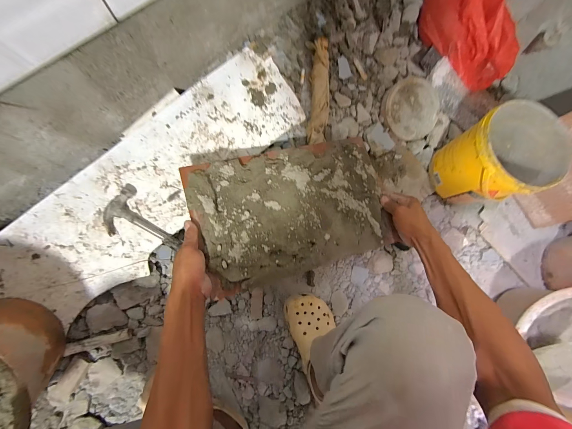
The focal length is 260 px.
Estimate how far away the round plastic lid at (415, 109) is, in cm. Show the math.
Edge pixels: (411, 75), (411, 141)
Actual span ≈ 16.8 cm
Span in the image = 141 - 75 = 66 px
Distance = focal length × actual span / span in the image = 260 × 16.8 / 66 = 66.2 cm
